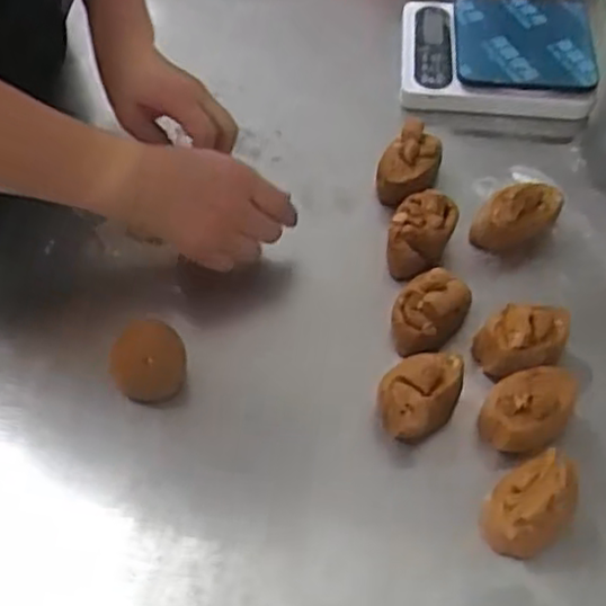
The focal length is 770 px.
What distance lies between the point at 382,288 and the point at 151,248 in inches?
7.78

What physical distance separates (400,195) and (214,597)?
34.9 cm

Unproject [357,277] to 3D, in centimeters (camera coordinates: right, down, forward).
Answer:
(4.5, -2.1, 66.3)

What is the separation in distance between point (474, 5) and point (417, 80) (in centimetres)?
11.7

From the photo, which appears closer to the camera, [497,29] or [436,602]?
[436,602]

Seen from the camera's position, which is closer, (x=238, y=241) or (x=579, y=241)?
(x=238, y=241)

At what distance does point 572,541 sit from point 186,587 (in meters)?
0.247

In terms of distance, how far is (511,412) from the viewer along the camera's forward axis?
51.2cm

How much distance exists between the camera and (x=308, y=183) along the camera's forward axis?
68.6 cm

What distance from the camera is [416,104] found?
0.724m

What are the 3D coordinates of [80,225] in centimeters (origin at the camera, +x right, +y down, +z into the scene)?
(-17.9, -6.2, 61.3)

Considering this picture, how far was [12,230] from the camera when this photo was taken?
60.3 centimetres

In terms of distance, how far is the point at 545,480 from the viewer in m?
0.470

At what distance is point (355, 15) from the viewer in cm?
85.8

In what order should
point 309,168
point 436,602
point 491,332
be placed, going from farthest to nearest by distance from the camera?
point 309,168 > point 491,332 > point 436,602

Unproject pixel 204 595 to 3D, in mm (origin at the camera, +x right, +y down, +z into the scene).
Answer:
(-62, 182, 473)

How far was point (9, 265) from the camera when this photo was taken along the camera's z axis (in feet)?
2.045

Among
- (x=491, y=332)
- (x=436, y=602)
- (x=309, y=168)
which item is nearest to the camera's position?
(x=436, y=602)

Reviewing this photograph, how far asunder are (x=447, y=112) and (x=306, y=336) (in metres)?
0.247

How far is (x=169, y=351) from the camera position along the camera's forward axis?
535 millimetres

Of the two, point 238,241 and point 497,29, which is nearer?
point 238,241

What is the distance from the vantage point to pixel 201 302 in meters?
0.669

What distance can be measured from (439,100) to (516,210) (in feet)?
0.533
